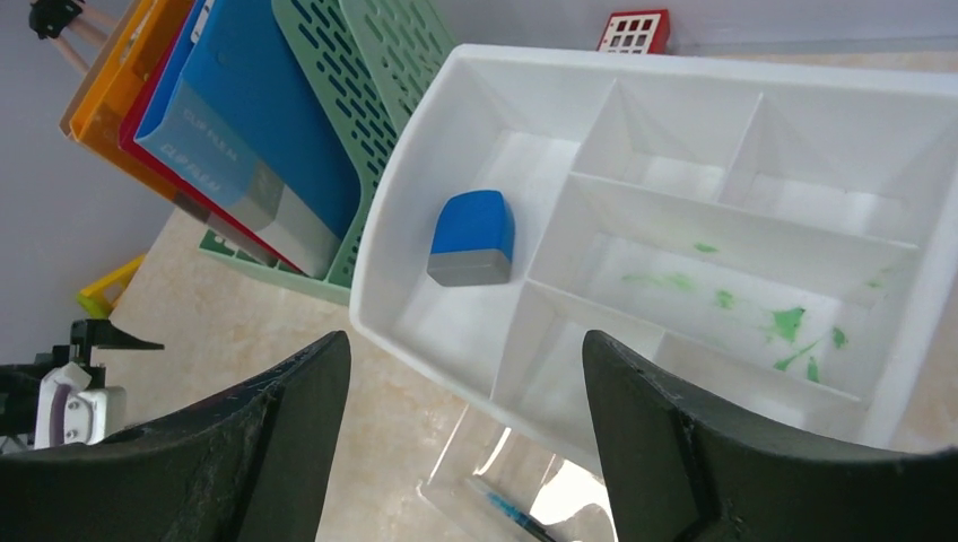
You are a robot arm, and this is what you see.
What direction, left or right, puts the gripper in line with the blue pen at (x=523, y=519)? Right
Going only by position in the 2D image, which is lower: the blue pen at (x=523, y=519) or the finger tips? The blue pen at (x=523, y=519)
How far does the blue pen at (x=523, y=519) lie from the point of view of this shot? 0.406 m
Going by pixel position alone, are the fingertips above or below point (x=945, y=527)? Above
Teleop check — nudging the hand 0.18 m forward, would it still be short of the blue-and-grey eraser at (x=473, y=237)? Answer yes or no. No
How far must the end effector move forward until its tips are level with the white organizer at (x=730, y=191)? 0.073 m
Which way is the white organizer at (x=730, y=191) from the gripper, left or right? Right
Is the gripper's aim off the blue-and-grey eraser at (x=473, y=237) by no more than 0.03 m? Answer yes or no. No
